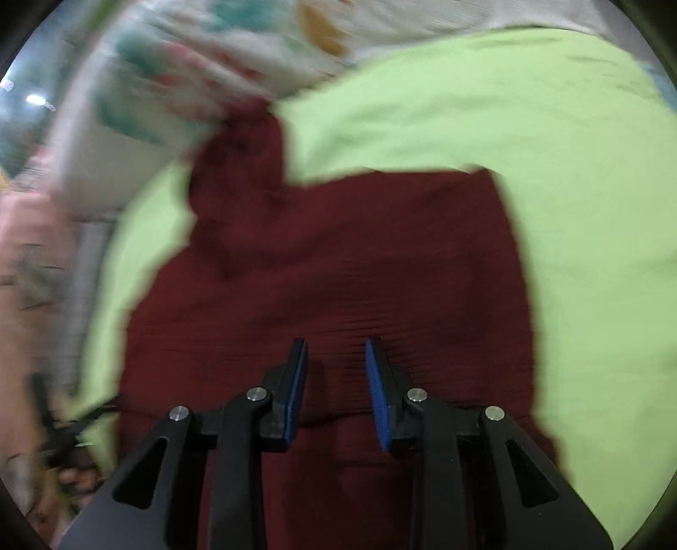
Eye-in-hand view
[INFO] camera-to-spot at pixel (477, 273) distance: 11.1 centimeters
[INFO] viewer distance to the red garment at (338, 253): 15.4 centimeters
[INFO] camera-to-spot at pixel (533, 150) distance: 13.4 centimeters
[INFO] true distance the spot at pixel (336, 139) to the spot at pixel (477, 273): 20.2 centimeters
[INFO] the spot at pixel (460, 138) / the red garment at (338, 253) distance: 14.1 centimeters
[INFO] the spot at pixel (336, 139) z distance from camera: 24.0 centimeters
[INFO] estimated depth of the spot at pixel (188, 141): 39.6 centimeters
